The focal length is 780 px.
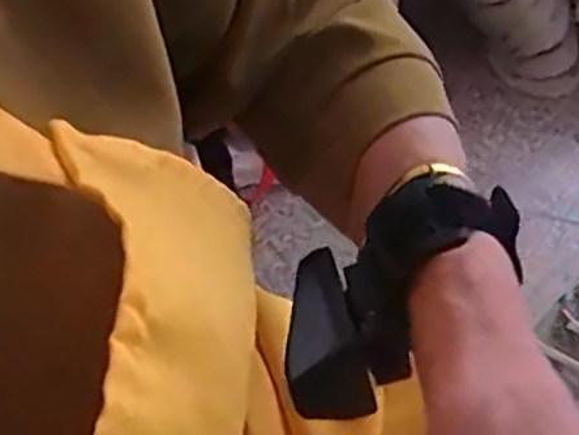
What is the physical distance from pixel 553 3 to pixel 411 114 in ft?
2.522

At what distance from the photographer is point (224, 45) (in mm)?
315

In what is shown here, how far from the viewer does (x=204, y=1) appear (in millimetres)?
309

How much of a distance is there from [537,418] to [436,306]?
0.043 m

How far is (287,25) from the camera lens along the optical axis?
1.025 feet

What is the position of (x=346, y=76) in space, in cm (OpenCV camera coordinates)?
(2.2, -5.2, 29.3)

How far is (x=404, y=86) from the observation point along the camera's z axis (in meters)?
0.274

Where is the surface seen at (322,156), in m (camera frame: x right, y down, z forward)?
(0.014, -0.024, 0.312)

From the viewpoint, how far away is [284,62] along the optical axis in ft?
1.026

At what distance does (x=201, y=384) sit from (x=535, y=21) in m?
0.876

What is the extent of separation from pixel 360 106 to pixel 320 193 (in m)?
0.046

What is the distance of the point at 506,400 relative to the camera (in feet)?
0.629

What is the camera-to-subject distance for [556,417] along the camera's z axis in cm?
18.7

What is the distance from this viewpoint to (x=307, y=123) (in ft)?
1.024

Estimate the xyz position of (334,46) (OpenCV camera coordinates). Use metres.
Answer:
(0.018, -0.064, 0.295)

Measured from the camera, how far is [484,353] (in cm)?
20.0
